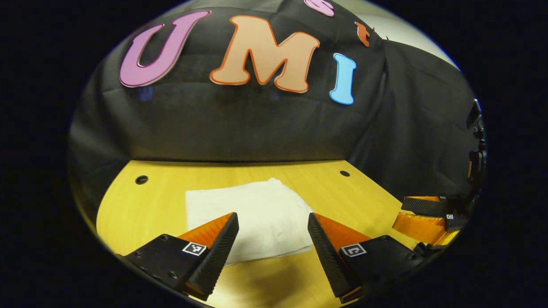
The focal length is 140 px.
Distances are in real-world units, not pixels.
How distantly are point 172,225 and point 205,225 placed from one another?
25.2cm

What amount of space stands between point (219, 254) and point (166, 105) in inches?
15.15

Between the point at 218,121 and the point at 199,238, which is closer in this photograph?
the point at 199,238

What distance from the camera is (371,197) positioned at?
426 mm

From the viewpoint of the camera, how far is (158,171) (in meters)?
0.374

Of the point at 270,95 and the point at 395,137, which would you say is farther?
the point at 395,137

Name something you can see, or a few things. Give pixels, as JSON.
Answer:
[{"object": "white trousers", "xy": [254, 214]}, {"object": "wooden table", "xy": [144, 205]}]

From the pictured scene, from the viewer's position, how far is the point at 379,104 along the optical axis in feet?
1.634

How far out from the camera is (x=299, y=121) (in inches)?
17.06

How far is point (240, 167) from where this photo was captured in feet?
1.622

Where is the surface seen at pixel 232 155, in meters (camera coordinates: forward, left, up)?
(0.440, 0.132, -0.006)

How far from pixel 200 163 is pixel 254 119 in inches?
10.81

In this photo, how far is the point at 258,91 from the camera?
0.336m

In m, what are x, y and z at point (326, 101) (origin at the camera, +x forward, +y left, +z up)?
(0.419, -0.175, 0.199)

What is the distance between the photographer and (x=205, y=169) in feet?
1.473

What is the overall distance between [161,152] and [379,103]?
911mm

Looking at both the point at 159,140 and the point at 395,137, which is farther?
the point at 395,137

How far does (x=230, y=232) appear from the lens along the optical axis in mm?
108
